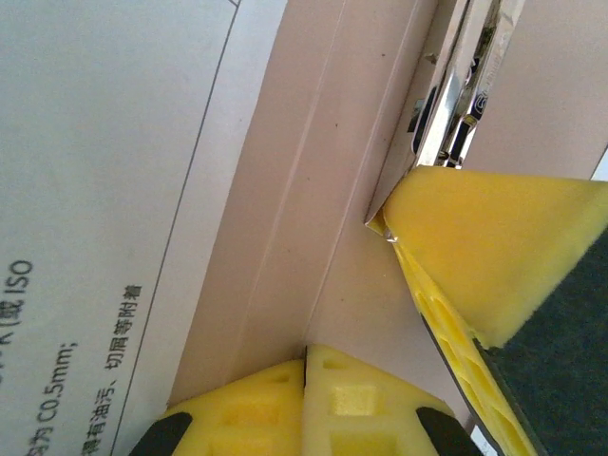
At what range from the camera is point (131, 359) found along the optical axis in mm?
62

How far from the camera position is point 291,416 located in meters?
0.065

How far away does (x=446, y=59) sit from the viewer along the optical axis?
0.091 meters

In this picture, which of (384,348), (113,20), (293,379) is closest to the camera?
(113,20)

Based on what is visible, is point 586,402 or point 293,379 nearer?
point 586,402

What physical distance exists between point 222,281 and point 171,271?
0.013m

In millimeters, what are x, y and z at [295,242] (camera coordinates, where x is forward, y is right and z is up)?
(82, -1, -3)

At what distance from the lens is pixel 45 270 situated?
5.1 cm

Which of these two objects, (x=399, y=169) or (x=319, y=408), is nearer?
(x=319, y=408)

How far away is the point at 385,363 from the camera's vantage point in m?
0.117

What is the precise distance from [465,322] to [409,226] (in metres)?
0.026

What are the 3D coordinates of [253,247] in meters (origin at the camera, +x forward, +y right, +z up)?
(0.076, -0.009, -0.004)

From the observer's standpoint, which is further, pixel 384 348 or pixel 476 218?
pixel 384 348

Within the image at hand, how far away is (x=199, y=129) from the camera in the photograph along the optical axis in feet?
0.200

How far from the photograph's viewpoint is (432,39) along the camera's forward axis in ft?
0.300

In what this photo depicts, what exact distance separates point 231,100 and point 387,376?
5.9 centimetres

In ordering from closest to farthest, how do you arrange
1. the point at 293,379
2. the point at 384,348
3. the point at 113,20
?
the point at 113,20
the point at 293,379
the point at 384,348

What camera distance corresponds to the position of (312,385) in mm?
70

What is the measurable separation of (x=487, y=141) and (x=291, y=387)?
95 mm

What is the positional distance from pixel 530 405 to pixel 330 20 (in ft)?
0.244

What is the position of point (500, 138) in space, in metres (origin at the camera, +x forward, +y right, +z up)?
(0.121, 0.066, 0.030)

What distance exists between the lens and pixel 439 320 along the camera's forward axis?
0.080 meters

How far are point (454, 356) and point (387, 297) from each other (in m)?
0.025
